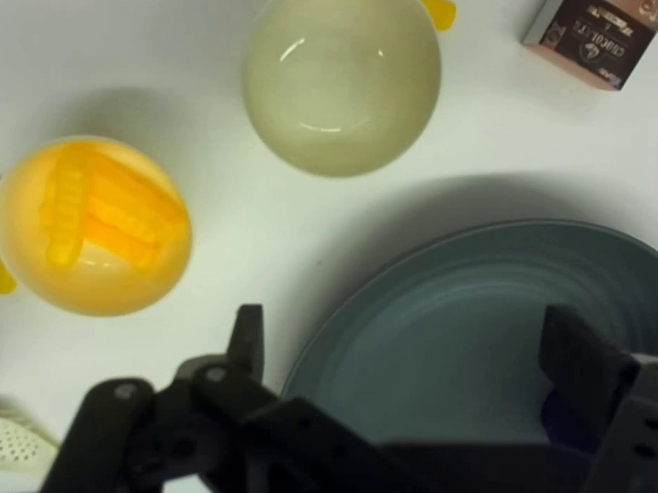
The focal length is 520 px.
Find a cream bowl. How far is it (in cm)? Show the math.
Position in the image: (340, 91)
Edge pixels: (242, 88), (439, 88)
Size in pixels = 439 − 242 = 197 px
Actual size ≈ 8.8 cm
Distance = focal length × actual size / size in pixels = 520 × 8.8 / 197 = 23.2 cm
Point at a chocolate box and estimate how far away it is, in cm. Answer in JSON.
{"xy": [601, 39], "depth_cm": 22.9}
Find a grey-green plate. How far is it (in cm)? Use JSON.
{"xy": [447, 310], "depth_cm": 29.1}
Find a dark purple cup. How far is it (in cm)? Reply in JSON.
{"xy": [562, 424], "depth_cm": 29.8}
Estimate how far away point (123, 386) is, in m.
0.108
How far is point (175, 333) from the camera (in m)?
0.281
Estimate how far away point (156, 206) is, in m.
0.231
